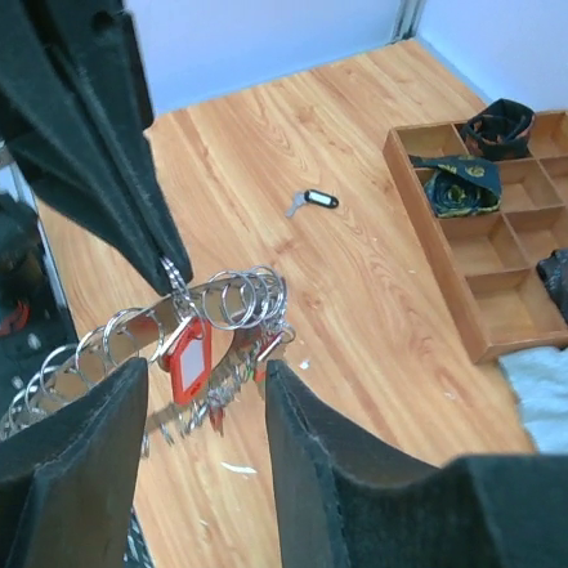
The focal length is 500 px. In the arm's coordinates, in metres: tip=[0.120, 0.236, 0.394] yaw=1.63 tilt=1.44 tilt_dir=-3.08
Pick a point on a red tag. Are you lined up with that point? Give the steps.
Red tag: pixel (188, 361)
Going straight down, the gripper lands at: (227, 547)
Error right in the image ≈ -0.009 m
Error up in the image ≈ 0.019 m
Image right, in the arm's axes = (cos(yaw), sin(yaw)) = (cos(1.63), sin(1.63)) = (-0.059, 0.998)
Image up, in the arm's axes = (-sin(yaw), cos(yaw)) = (-0.998, -0.059)
Move = error right · image right + error up · image up = -0.009 · (-0.059, 0.998) + 0.019 · (-0.998, -0.059) = (-0.018, -0.010) m
Goal = tip + move = (0.120, 0.236) + (-0.018, -0.010) = (0.102, 0.226) m
Distance to move = √((-0.018)² + (-0.010)²) = 0.021 m
Lined up (within 0.02 m)? 0.021 ≥ 0.02, so no
